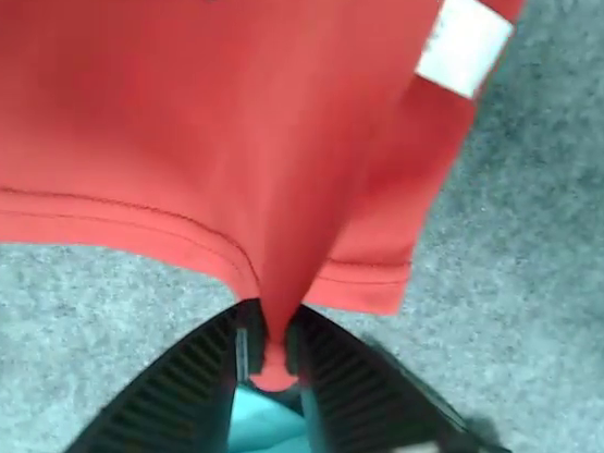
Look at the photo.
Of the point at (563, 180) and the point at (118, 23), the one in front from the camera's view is the point at (118, 23).
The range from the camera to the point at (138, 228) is 14.5 cm.
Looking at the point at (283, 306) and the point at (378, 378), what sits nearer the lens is the point at (378, 378).
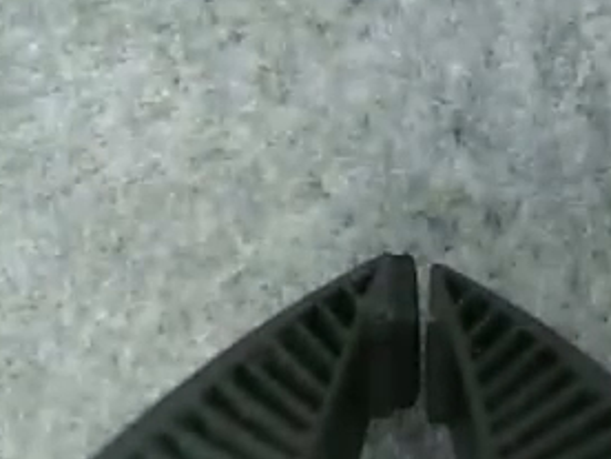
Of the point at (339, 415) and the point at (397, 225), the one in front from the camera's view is the point at (339, 415).
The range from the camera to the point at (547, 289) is 14.5 cm.
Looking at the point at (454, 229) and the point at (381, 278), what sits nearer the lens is the point at (381, 278).
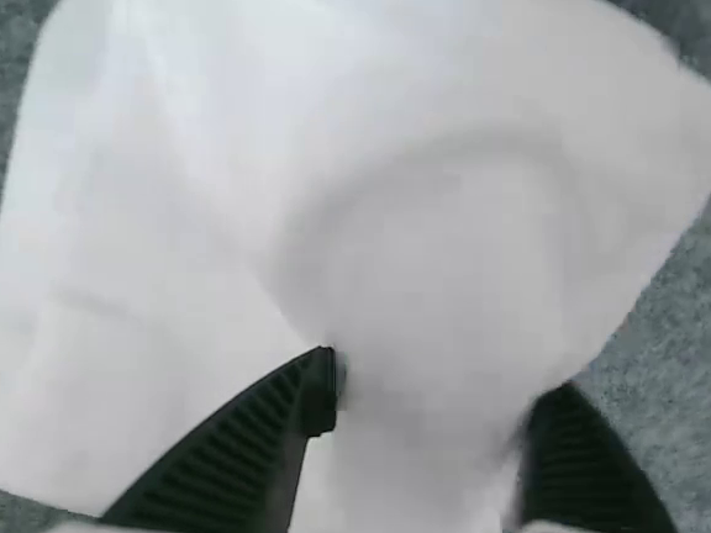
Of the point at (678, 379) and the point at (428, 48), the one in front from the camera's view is the point at (428, 48).
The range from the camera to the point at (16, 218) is 16.3 cm.
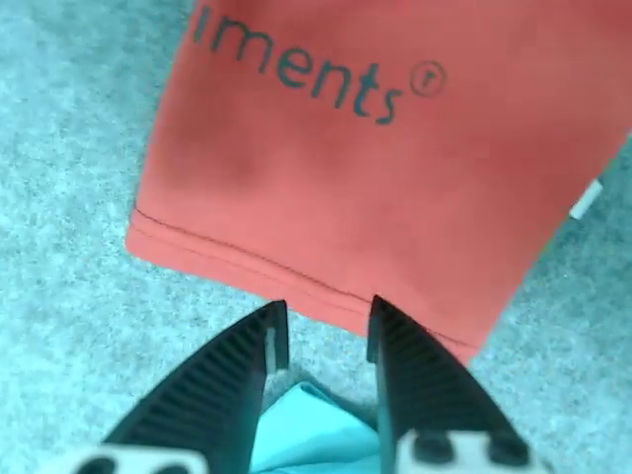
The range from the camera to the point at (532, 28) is 14.0 cm.
